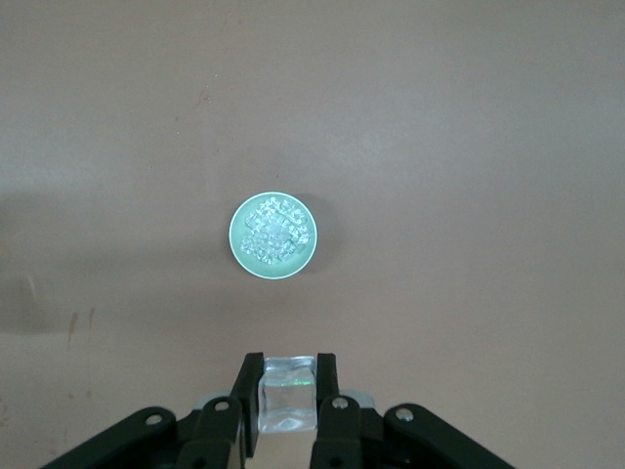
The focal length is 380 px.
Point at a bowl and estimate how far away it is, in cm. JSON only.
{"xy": [237, 234], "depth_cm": 59.6}
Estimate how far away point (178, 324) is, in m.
0.65
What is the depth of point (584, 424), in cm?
67.6
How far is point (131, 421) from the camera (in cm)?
10.8
